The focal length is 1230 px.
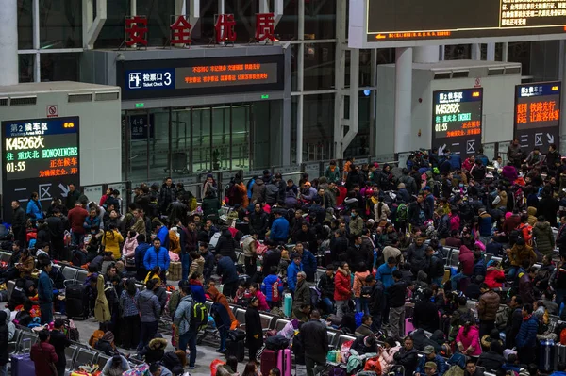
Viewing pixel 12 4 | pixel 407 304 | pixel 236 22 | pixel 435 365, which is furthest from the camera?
pixel 236 22

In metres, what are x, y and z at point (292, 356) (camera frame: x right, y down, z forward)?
(0.17, 2.92, 21.27)

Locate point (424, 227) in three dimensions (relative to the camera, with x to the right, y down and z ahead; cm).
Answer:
(320, 89, 2767)

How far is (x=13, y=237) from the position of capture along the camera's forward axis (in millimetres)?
27906

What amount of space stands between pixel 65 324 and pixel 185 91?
16.9 metres

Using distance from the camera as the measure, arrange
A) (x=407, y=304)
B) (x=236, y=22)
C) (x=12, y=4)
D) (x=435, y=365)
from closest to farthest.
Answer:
1. (x=435, y=365)
2. (x=407, y=304)
3. (x=12, y=4)
4. (x=236, y=22)

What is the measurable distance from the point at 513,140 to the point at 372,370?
21.2 m

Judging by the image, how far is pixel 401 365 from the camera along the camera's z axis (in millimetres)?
18969

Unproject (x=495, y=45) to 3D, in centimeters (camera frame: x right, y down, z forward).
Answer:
(823, -551, 4753)

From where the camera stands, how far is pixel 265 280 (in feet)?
75.0

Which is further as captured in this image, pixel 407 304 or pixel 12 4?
pixel 12 4

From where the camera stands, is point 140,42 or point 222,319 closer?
point 222,319

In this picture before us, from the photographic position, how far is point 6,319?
1980 centimetres

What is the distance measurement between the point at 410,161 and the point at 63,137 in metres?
10.1

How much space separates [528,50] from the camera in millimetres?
48656

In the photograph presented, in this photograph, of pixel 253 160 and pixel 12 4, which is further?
pixel 253 160

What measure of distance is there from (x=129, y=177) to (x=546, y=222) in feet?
50.3

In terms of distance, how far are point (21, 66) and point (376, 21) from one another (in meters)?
10.6

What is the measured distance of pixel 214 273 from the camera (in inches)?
1053

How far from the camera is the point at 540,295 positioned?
76.0 feet

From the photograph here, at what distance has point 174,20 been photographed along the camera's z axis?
37.9 m

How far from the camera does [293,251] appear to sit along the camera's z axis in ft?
82.0

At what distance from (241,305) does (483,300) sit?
14.5ft
